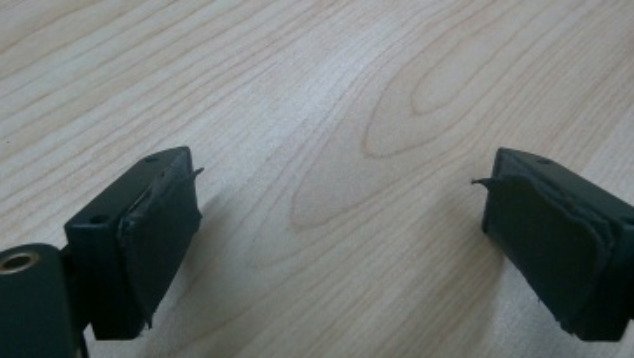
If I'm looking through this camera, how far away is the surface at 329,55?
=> 13.0 cm or so.
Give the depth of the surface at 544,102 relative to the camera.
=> Its depth is about 12.6 cm.
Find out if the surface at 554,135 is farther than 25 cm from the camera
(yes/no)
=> No.
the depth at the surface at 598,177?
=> About 11.6 cm.
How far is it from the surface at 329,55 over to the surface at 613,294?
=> ~10.1 cm
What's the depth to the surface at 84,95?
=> It's about 12.1 cm away.
